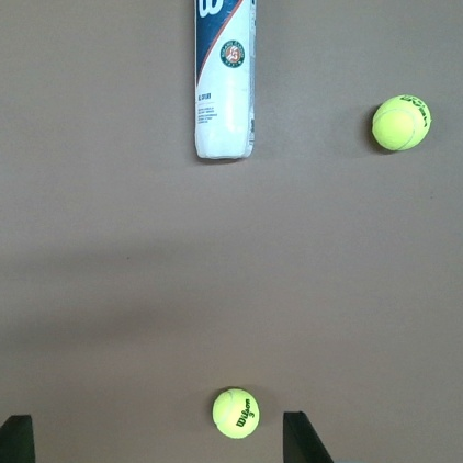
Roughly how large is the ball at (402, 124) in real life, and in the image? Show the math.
Physical size ≈ 6.5 cm
Opposite edges: (382, 104), (420, 141)
Size in pixels = √((420 − 382)² + (141 − 104)²) = 53 px
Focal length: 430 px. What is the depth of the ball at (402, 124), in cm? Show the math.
Depth = focal length × physical size ÷ size in pixels = 430 × 6.5 ÷ 53 = 52.7 cm
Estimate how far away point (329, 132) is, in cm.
57.0
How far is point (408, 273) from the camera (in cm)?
60.3
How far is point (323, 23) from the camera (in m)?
0.55
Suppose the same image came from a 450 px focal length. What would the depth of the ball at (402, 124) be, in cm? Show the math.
Depth = focal length × physical size ÷ size in pixels = 450 × 6.5 ÷ 53 = 55.2 cm
